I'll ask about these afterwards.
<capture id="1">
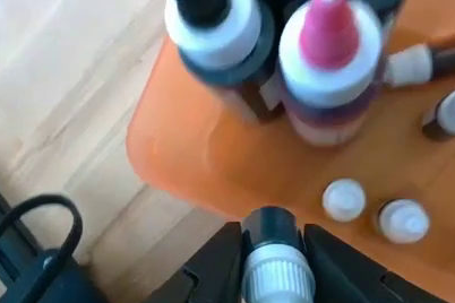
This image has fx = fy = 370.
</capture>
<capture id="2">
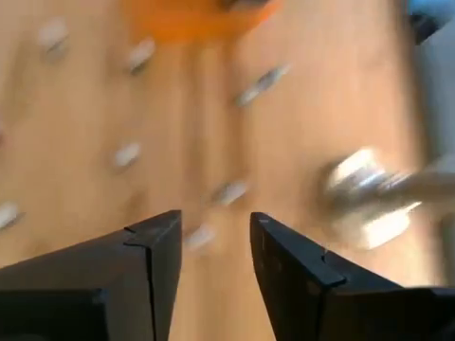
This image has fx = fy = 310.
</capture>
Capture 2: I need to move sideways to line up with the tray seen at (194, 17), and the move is 0.7 centimetres left.
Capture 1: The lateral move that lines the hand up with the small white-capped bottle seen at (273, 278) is 0.4 centimetres left.
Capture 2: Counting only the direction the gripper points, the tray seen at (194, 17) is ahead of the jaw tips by 32.3 centimetres.
